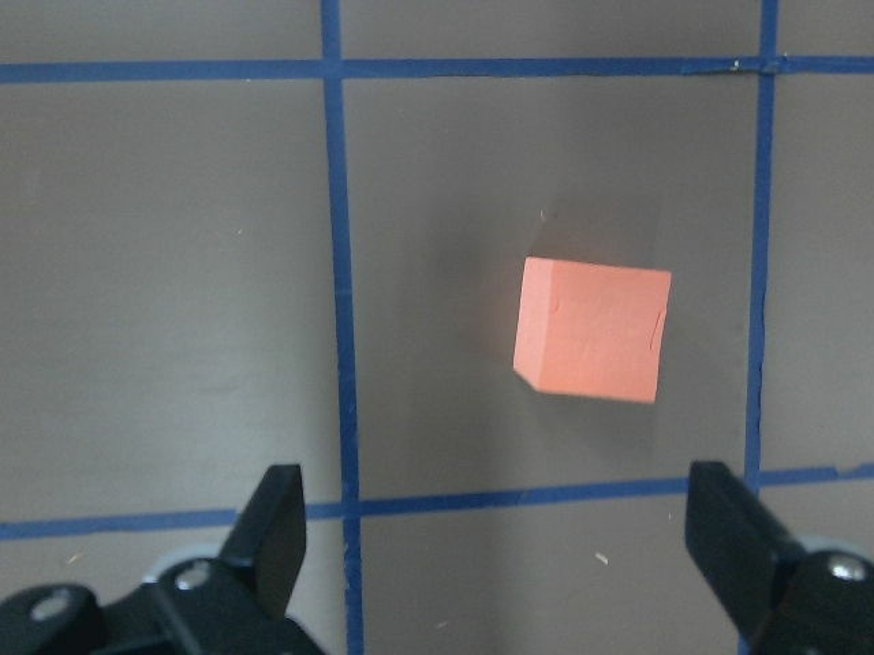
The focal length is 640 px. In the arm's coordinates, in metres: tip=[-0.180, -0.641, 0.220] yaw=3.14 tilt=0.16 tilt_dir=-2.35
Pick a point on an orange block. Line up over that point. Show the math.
Orange block: pixel (590, 328)
Spot straight below the gripper: (438, 360)
Error right in the image ≈ 0.068 m
Error up in the image ≈ 0.022 m
Image right, in the arm's axes = (cos(yaw), sin(yaw)) = (cos(3.14), sin(3.14)) = (-1.000, 0.002)
Image up, in the arm's axes = (-sin(yaw), cos(yaw)) = (-0.002, -1.000)
Move = error right × image right + error up × image up = 0.068 × (-1.000, 0.002) + 0.022 × (-0.002, -1.000) = (-0.068, -0.022) m
Goal = tip + move = (-0.180, -0.641) + (-0.068, -0.022) = (-0.248, -0.663) m
Length of the move = √((-0.068)² + (-0.022)²) = 0.071 m
Lined up before the move (within 0.02 m)? 0.071 ≥ 0.02, so no
